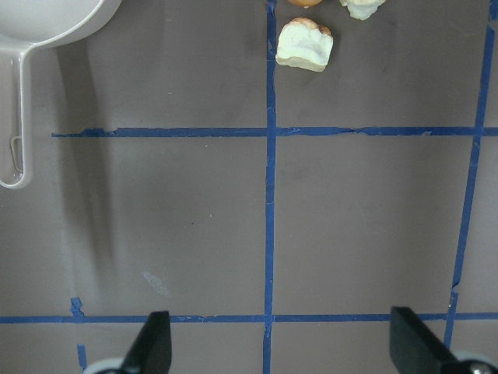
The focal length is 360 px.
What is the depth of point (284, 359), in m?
0.482
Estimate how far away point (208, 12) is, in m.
0.382
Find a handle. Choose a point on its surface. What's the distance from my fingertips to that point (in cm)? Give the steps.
Where the fingertips would meet: at (277, 317), depth ≈ 16.0 cm
Handle: at (16, 153), depth ≈ 34.1 cm
Ahead = object depth - fingertip depth = 34.1 - 16.0 = 18.1 cm
Right of the fingertips ≈ -23.3 cm
Down from the fingertips ≈ -8.9 cm
Total distance = √(ahead² + right² + down²) = √(18.1² + (-23.3)² + (-8.9)²) = 30.8 cm
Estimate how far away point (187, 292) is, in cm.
45.8
